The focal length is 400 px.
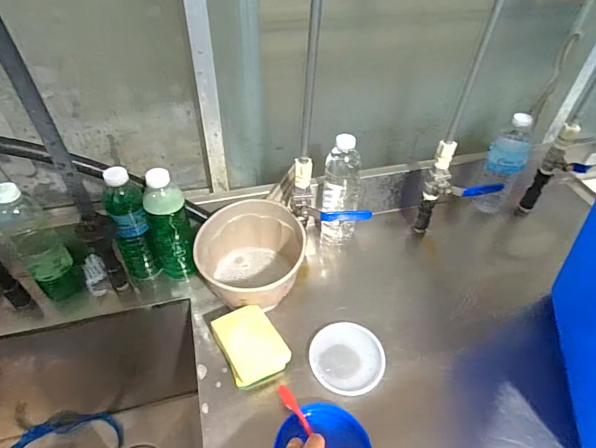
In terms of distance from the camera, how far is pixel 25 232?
0.59 m

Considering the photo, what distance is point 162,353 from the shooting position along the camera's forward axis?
891 millimetres

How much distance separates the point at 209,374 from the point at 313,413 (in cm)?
16.2

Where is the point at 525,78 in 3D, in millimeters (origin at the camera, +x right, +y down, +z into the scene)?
(489, -314, 852)

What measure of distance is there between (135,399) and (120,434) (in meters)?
0.07

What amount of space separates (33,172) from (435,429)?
2.539 feet

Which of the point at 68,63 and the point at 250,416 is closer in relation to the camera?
the point at 250,416

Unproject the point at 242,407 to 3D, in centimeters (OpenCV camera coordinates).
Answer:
(-7.6, 25.4, 54.7)

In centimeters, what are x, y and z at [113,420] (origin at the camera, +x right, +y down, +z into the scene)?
(-39.6, 42.2, 85.1)

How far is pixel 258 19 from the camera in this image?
62.7cm

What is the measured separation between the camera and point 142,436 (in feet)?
2.79

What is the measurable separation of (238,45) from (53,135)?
314 millimetres

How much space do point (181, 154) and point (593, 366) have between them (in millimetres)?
743

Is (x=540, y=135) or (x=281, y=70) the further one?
(x=540, y=135)

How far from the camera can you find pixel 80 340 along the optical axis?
1026 millimetres

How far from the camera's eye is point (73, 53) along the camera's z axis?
1.981 feet

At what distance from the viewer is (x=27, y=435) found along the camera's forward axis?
2.699 feet

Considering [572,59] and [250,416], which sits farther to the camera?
[572,59]

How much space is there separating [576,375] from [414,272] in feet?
1.00

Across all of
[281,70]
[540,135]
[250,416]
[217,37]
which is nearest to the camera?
[250,416]

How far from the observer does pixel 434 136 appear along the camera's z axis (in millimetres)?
830

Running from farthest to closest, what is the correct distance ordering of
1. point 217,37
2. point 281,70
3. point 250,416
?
point 281,70, point 217,37, point 250,416

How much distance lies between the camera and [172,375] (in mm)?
889
